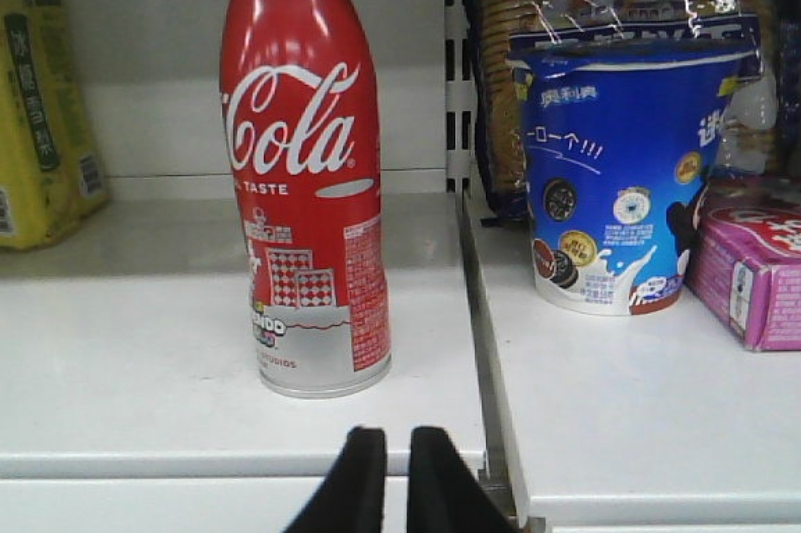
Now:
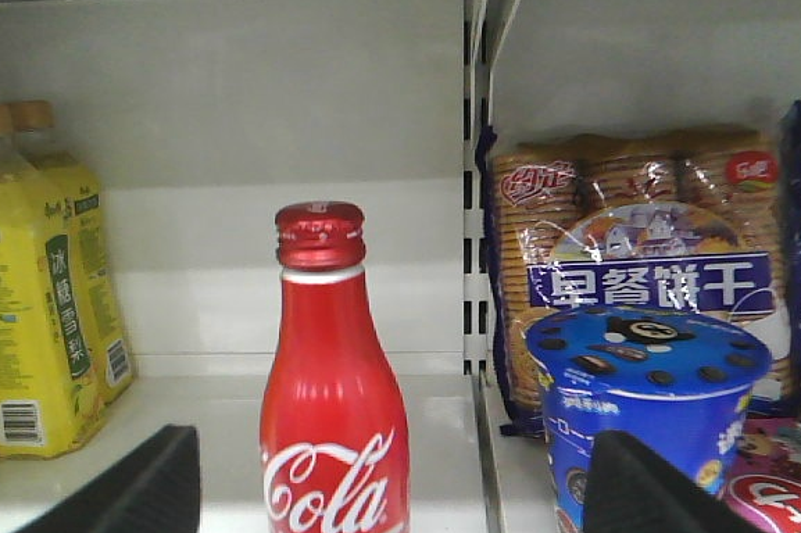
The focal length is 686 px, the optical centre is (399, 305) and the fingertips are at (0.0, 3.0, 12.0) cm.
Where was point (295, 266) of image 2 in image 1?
out of view
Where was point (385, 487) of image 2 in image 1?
[351, 126]
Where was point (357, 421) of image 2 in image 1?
[320, 42]
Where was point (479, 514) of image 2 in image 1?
[457, 272]
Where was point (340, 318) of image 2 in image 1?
out of view
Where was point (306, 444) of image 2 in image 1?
[266, 67]
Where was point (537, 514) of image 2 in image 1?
[516, 271]
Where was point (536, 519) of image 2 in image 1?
[514, 274]
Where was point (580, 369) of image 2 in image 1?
[559, 55]
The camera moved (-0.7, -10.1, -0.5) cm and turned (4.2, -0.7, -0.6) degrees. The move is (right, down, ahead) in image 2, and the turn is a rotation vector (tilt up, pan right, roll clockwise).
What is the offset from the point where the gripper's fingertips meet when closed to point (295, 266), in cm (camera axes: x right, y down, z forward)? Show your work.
In image 1: out of view, so can't triangulate
Depth by eye ≈ 20.5 cm
Right of the camera = (x - centre x) × depth / focal length = (295 - 399) × 20.5 / 686 = -3.1 cm
Down from the camera = (y - centre y) × depth / focal length = (266 - 305) × 20.5 / 686 = -1.2 cm
From the fingertips = (right, down, depth) - fingertips = (-3.1, -1.2, 20.5) - (0.0, 3.0, 12.0) = (-3.1, -4.2, 8.5) cm
Is that point where the fingertips would close? no
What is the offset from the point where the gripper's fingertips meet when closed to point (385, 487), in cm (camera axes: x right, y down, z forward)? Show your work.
In image 1: (351, 126)
Lens distortion: small
With the camera's turn undone = (351, 126) rotated by (-4.2, 0.7, 0.6) degrees = (362, 178)
Shift in y = 178 - 487 = -309 px
Pixels from centre = 178 - 305 = -127 px
Depth = (focal length × move down - pixels from centre × move ahead) / shift = (686 × (-10.1) - (-127) × (-0.5)) / (-309) = (-6928.6 - 63.5) / (-309) = -6992.1 / (-309) = 22.6 cm
Right of the camera = (x - centre x) × depth / focal length = (385 - 399) × 22.6 / 686 = -0.5 cm
Down from the camera = (y - centre y) × depth / focal length = (487 - 305) × 22.6 / 686 = 6.0 cm
From the fingertips = (right, down, depth) - fingertips = (-0.5, 6.0, 22.6) - (0.0, 3.0, 12.0) = (-0.5, 3.0, 10.6) cm
Is that point where the fingertips would close? no
